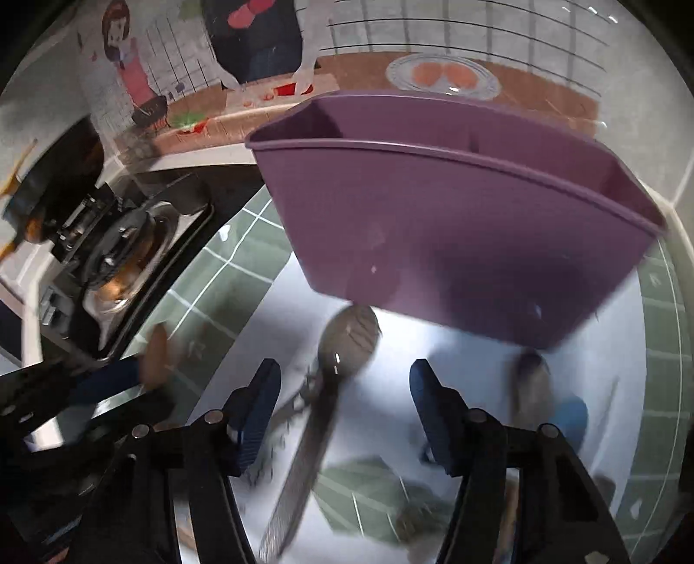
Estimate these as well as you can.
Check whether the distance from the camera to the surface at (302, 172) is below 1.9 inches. no
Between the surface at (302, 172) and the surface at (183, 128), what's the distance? 19.9 inches
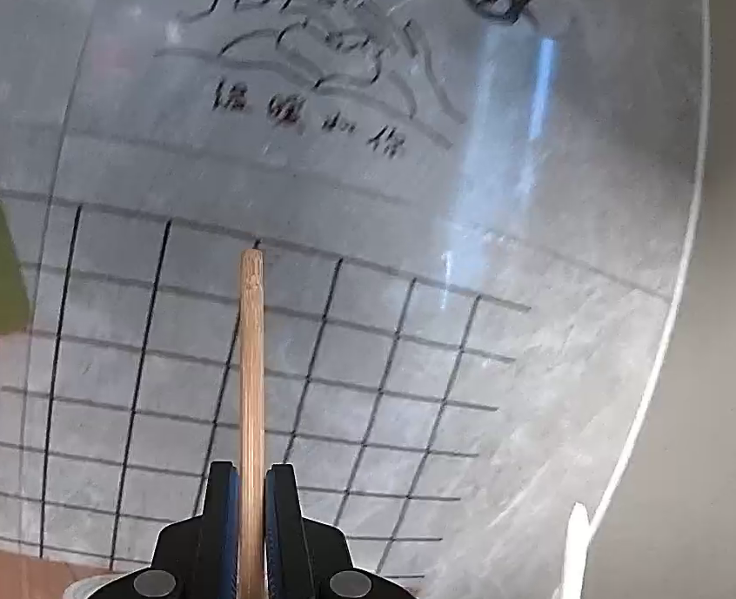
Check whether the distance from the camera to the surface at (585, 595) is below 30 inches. yes
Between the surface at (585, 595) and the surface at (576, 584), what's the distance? 10.3 inches
